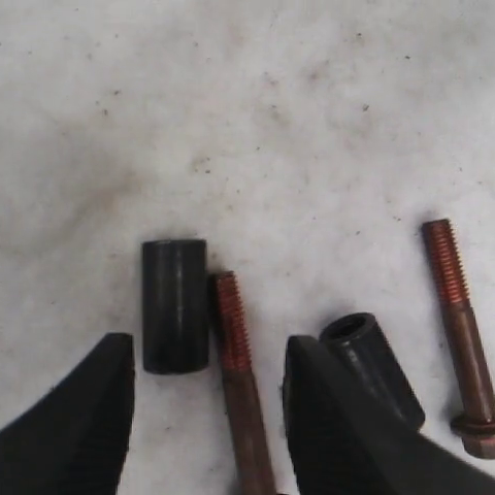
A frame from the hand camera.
Query: Grasp planning: width of the black sleeve at pixel [173, 305]?
Result: That'd be about 0.017 metres.
Query: Please report the distance between the lens and the rust-coloured bolt at pixel [235, 372].
Result: That's 0.139 metres.
Query: Next: overall length of the black sleeve at pixel [173, 305].
Result: Around 0.034 metres long.
